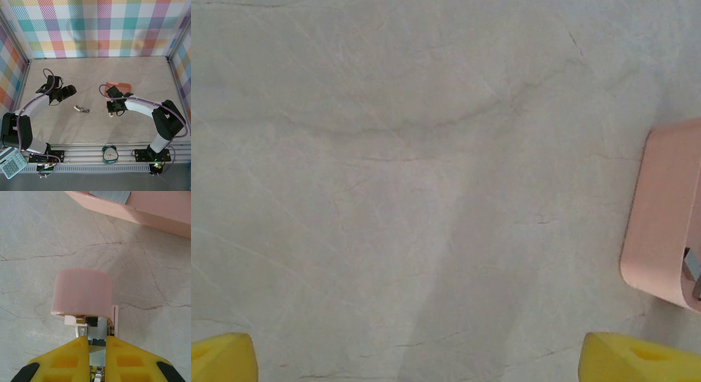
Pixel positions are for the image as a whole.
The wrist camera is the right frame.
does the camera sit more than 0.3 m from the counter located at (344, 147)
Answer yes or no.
no
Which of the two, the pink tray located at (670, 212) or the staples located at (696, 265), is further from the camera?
the staples
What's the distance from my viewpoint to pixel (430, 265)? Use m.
0.217 m
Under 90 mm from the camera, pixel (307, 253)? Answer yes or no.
no
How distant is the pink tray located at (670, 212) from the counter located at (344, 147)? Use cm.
21.1 cm
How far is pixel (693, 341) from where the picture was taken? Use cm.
36.7 cm
